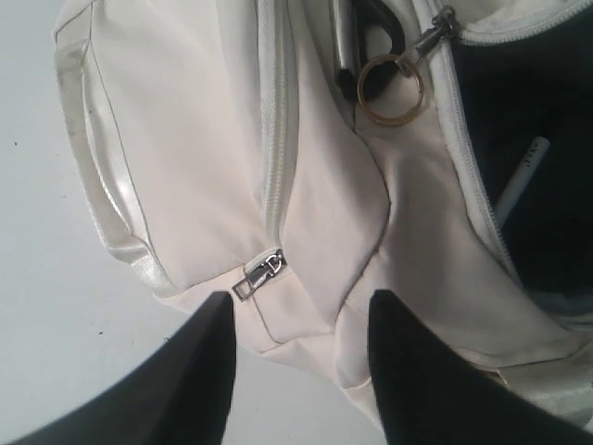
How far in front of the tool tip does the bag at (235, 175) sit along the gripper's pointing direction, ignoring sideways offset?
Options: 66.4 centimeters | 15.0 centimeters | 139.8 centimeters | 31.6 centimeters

15.0 centimeters

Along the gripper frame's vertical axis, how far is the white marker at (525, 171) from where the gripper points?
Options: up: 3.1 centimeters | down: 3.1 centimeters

down: 3.1 centimeters

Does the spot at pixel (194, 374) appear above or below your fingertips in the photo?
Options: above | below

below

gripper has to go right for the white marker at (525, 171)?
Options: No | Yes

Yes

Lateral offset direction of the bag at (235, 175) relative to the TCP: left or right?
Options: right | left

left

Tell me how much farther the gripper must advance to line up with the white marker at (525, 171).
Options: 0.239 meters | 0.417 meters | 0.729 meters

0.239 meters

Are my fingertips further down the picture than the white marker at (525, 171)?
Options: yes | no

yes

